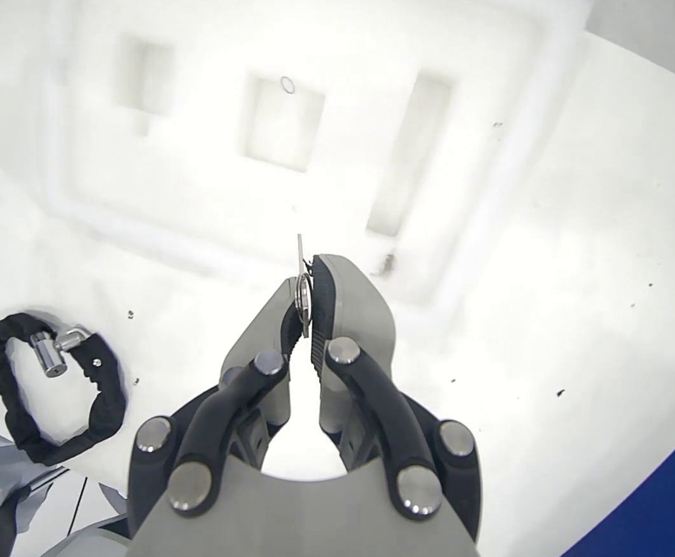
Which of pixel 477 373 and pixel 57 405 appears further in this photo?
pixel 57 405

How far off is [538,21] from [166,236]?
0.25 meters

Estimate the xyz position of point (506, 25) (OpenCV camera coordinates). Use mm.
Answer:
(88, -132, 154)

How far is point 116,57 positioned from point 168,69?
0.04m

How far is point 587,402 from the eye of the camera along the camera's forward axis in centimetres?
26.9

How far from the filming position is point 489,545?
1.139 feet

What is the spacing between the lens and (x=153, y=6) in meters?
0.16

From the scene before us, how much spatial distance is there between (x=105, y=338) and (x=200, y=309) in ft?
0.39

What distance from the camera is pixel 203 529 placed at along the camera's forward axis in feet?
0.17

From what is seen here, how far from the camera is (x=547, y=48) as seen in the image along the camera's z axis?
0.508 feet

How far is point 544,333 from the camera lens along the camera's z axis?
251mm

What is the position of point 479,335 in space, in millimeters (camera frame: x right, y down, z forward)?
(116, 46, 257)

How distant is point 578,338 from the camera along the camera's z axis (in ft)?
0.82

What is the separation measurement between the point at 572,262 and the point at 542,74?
0.14 metres

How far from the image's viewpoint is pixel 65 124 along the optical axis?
0.614 ft

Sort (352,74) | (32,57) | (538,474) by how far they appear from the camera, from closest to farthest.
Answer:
1. (352,74)
2. (32,57)
3. (538,474)

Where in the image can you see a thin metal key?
[304,274]

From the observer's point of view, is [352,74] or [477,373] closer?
[352,74]
